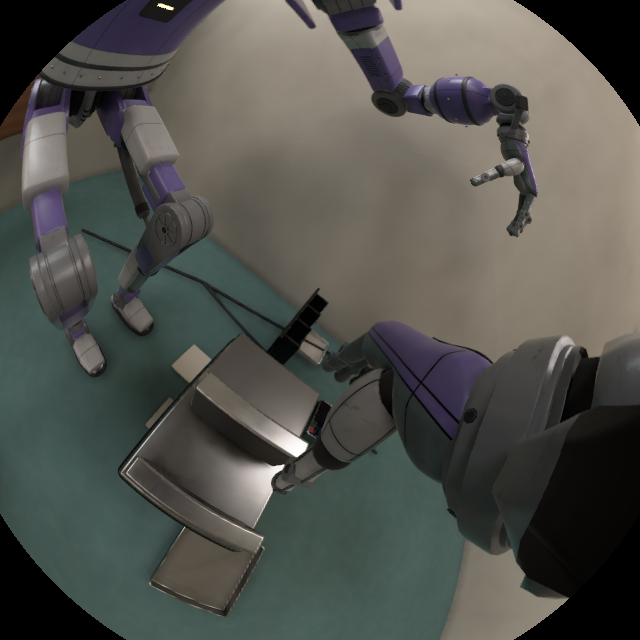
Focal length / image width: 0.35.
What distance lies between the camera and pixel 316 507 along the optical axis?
51.2cm

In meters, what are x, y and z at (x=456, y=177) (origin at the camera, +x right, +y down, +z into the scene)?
(0.434, -0.453, 0.524)

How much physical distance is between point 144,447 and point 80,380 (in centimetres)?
45.3

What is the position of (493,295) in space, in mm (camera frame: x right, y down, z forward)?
(654, -92, 672)

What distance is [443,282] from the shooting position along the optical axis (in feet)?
2.388

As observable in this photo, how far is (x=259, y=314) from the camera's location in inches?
33.36

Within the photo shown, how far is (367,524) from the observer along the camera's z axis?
535mm

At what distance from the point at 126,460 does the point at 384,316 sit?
89.9 cm

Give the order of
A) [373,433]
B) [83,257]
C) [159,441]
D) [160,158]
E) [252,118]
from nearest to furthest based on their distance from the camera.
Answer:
[373,433]
[83,257]
[159,441]
[160,158]
[252,118]

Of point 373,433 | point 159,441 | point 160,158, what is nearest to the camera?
point 373,433

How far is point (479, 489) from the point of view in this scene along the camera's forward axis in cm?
2.8

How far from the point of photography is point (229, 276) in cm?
89.0

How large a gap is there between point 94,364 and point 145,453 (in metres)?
0.421

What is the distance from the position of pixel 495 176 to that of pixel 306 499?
88.2cm

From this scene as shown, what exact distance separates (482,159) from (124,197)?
62.69 inches

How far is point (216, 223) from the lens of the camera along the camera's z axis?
907 millimetres

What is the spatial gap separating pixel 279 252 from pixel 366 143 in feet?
1.778

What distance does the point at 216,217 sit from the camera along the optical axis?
0.890 metres

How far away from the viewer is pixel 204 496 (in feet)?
0.615

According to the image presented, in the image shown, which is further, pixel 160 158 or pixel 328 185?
pixel 328 185

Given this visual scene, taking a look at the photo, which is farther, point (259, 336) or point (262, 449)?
point (259, 336)

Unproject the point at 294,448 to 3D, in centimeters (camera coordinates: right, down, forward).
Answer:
(-2.8, 14.0, 21.7)

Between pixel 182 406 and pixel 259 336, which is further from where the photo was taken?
pixel 259 336
